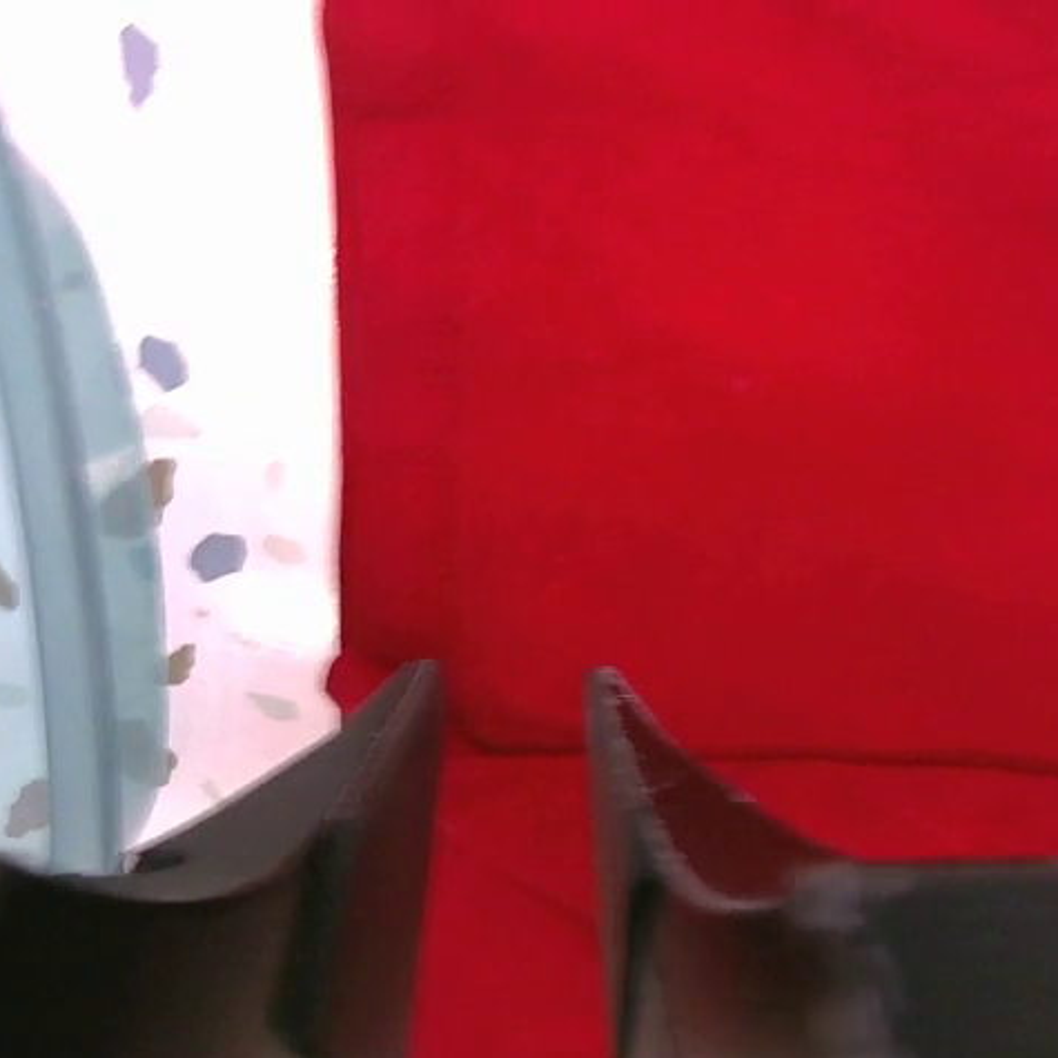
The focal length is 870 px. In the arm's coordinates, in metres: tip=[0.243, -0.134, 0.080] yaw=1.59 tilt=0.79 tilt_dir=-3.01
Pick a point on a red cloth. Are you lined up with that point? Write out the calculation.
Red cloth: pixel (800, 344)
Spot straight below the gripper: (550, 628)
Gap right in the image ≈ 0.058 m
Gap up in the image ≈ 0.068 m
Image right, in the arm's axes = (cos(yaw), sin(yaw)) = (cos(1.59), sin(1.59)) = (-0.019, 1.000)
Image up, in the arm's axes = (-sin(yaw), cos(yaw)) = (-1.000, -0.019)
Move = gap right · image right + gap up · image up = 0.058 · (-0.019, 1.000) + 0.068 · (-1.000, -0.019) = (-0.069, 0.057) m
Goal = tip + move = (0.243, -0.134) + (-0.069, 0.057) = (0.174, -0.077) m
Length of the move = √((-0.069)² + 0.057²) = 0.089 m
Lined up (within 0.02 m)? 0.089 ≥ 0.02, so no
